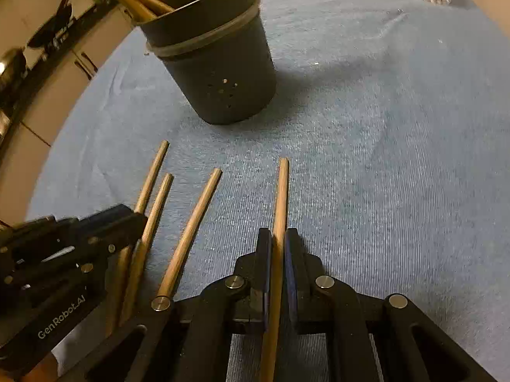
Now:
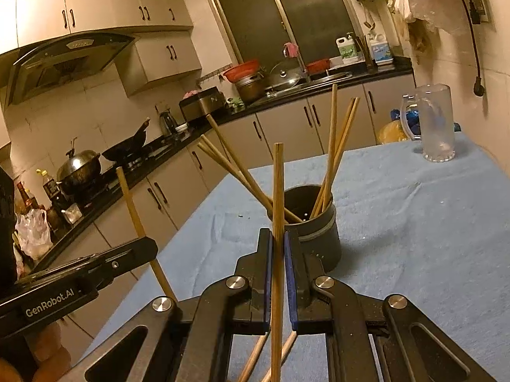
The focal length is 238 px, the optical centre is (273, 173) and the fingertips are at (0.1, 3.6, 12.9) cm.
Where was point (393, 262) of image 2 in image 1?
[369, 107]
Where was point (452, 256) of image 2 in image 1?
[464, 124]
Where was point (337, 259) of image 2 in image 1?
[271, 93]
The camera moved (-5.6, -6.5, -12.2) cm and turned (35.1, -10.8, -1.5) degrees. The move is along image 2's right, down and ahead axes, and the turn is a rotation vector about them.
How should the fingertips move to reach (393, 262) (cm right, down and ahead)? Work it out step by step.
Match in image 1: (369, 107)
Lens distortion: too large to triangulate
Estimated depth: about 26.4 cm
Right of the camera: about 15.5 cm
Down from the camera: about 11.5 cm
From the fingertips = (right, down, depth) - fingertips = (15.5, 11.5, 26.4) - (0.1, 3.6, 12.9) = (15.4, 7.9, 13.5) cm
Would closing now pinch that exact spot? no
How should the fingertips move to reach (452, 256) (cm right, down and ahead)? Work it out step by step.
Match in image 1: (464, 124)
Lens distortion: too large to triangulate
Estimated depth: about 22.4 cm
Right of the camera: about 22.6 cm
Down from the camera: about 10.6 cm
From the fingertips = (right, down, depth) - fingertips = (22.6, 10.6, 22.4) - (0.1, 3.6, 12.9) = (22.5, 7.0, 9.5) cm
Would closing now pinch that exact spot? no
